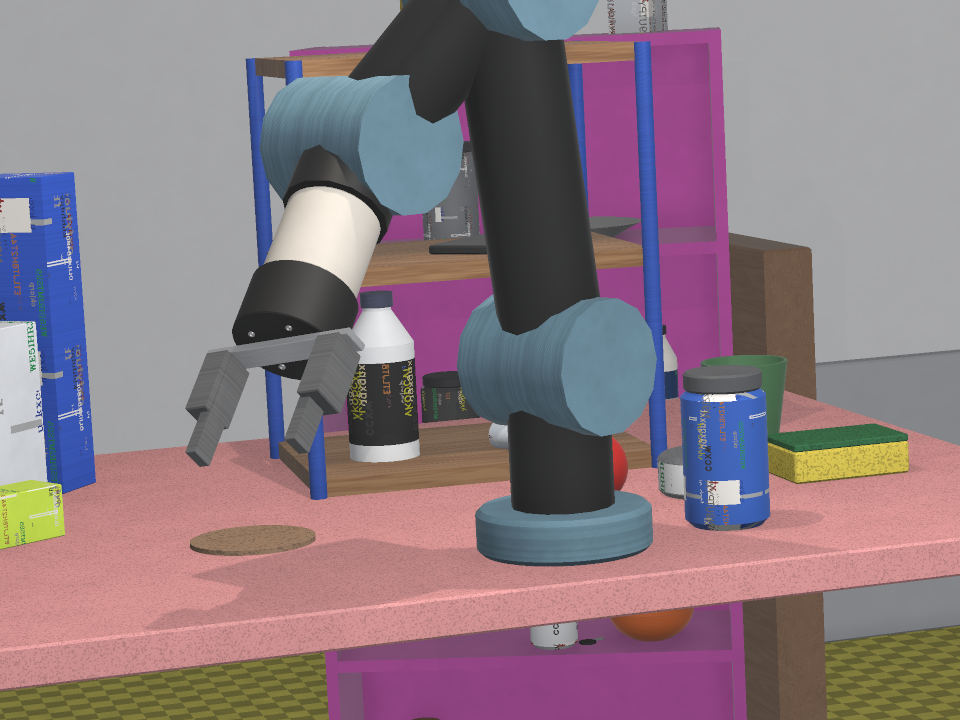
Along the viewing axis, pixel (273, 230) lies beyond the coaster at (252, 540) by 370 cm.
The estimated depth of the bottle at (383, 386) from the camera is 239 cm.
The camera's distance to pixel (253, 96) comes out to 250 cm.
